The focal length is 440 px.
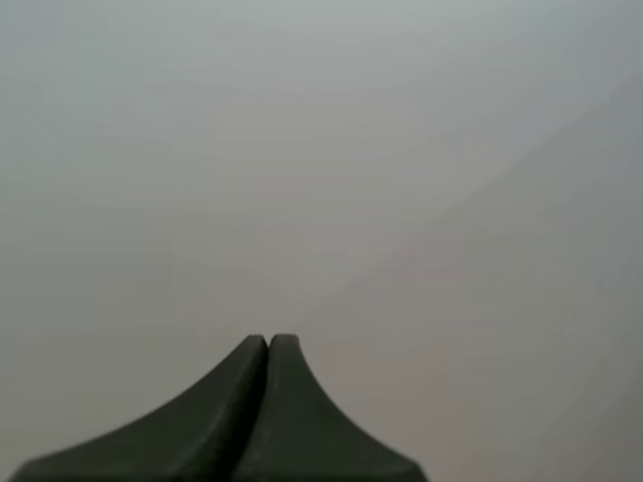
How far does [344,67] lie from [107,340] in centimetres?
29.2

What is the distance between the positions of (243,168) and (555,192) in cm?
24.2

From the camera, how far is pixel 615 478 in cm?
42.6

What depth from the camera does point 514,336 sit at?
1.239ft

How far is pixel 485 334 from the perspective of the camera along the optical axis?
1.234ft

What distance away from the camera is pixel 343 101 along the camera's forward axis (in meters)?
0.322

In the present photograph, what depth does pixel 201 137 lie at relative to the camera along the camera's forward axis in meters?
0.327

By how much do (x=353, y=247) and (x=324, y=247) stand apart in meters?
0.023

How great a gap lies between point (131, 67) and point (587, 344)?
0.429 m

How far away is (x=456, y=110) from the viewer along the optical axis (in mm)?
325

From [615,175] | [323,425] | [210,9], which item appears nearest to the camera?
[323,425]

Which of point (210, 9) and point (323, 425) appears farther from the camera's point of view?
point (210, 9)

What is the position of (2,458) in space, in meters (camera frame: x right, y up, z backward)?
(-0.289, -0.198, -0.400)

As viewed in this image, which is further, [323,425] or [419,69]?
[419,69]

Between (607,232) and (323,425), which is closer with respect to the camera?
(323,425)

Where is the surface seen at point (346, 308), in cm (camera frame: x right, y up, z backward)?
(2.1, -5.6, -36.8)

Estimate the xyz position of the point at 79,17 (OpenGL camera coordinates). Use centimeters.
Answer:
(-16.9, 15.6, -30.3)

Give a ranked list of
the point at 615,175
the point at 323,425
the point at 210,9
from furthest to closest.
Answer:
the point at 615,175 > the point at 210,9 > the point at 323,425

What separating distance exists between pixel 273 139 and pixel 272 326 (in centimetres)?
15.2

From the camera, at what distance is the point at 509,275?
361 mm

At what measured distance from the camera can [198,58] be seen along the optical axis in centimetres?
31.2

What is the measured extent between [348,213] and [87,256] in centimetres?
21.1

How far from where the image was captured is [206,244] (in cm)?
35.0
